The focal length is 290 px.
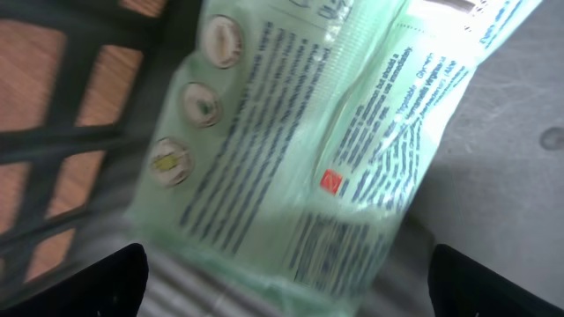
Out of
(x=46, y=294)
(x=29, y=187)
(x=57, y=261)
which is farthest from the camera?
(x=57, y=261)

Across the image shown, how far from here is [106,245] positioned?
0.126m

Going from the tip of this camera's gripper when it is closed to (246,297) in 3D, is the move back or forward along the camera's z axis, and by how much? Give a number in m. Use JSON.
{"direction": "forward", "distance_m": 0.029}

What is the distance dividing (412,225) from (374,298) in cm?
3.4

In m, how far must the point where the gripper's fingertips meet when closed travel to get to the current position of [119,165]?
0.070

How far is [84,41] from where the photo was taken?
0.232ft

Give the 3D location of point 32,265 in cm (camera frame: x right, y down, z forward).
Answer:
(-9.0, 3.8, 10.1)

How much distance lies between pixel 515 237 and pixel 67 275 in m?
0.172

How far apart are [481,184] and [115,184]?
0.131 meters

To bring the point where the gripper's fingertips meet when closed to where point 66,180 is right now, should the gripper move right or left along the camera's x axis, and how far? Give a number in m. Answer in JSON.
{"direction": "left", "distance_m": 0.070}

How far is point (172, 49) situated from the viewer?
9.5cm

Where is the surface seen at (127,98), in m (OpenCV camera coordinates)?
(-0.051, -0.020, 0.094)

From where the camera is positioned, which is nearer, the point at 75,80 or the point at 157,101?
the point at 75,80

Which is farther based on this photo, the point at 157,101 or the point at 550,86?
the point at 157,101

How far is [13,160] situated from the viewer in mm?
74

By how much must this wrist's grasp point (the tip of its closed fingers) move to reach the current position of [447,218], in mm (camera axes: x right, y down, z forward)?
(57, -14, 1)

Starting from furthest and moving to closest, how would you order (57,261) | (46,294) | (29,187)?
(57,261) → (29,187) → (46,294)

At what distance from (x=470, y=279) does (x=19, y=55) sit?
11.8 cm

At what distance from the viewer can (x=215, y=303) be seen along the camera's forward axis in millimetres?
128

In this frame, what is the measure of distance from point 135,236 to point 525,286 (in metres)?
0.152

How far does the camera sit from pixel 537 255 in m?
0.093

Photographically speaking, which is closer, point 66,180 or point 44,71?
point 44,71

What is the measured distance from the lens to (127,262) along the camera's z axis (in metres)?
0.085

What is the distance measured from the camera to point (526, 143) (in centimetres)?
8.6

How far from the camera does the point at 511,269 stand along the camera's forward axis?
0.314 ft

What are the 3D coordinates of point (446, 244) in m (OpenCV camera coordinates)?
(0.057, 0.030, 0.099)
